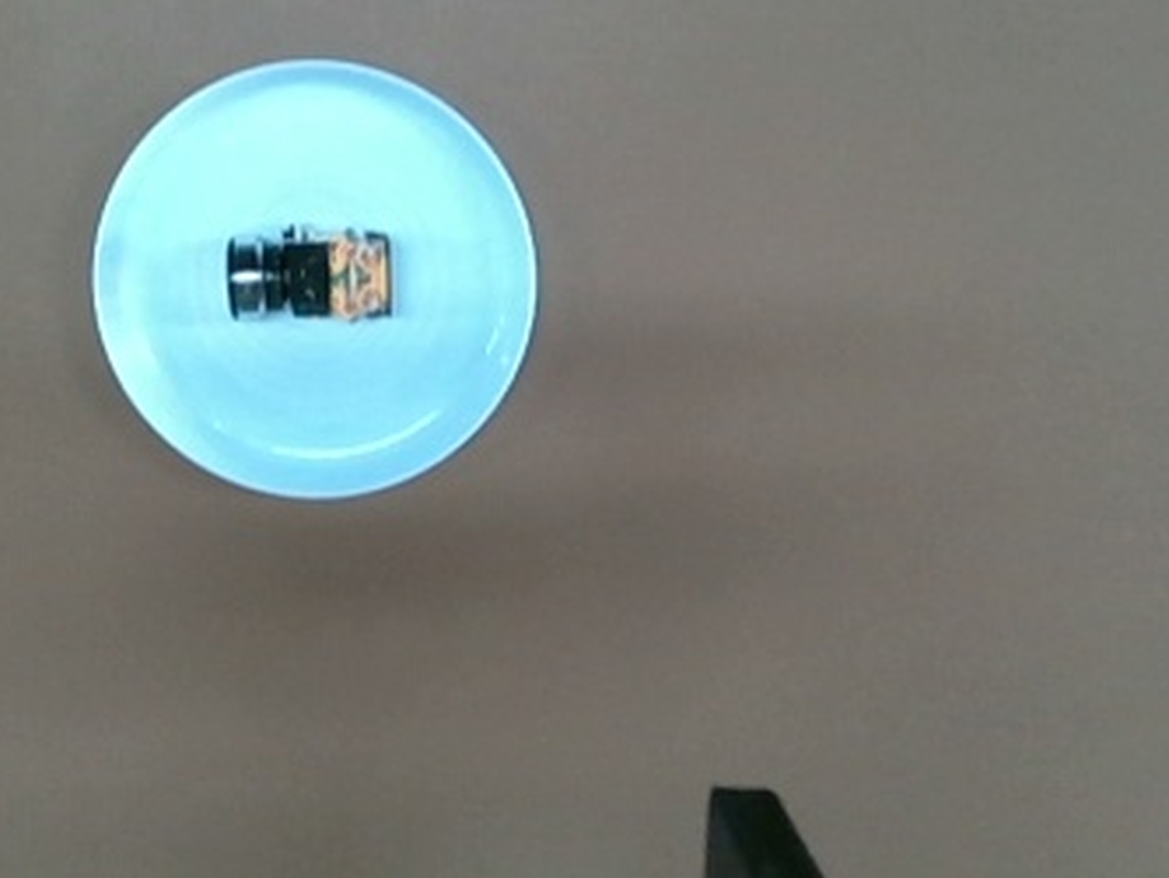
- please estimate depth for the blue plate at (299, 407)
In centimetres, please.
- 59.0 centimetres
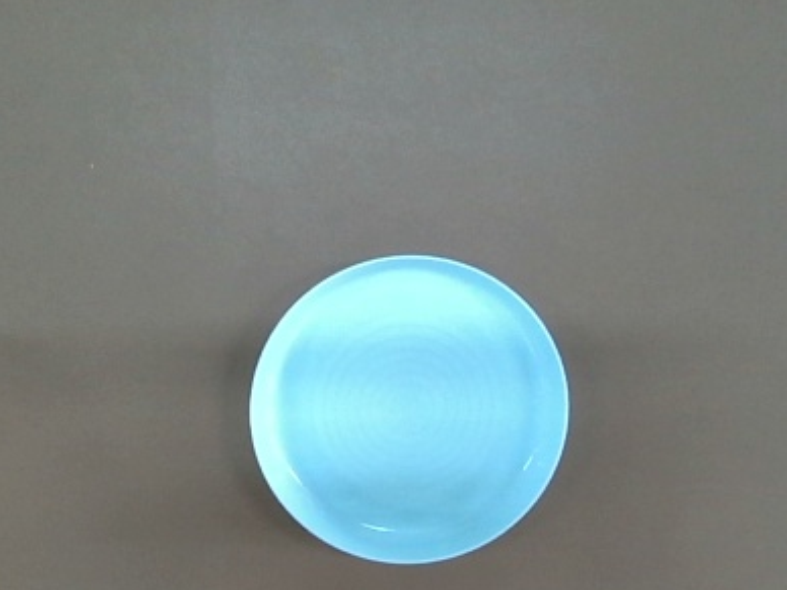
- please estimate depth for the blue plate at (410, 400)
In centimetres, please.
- 46.7 centimetres
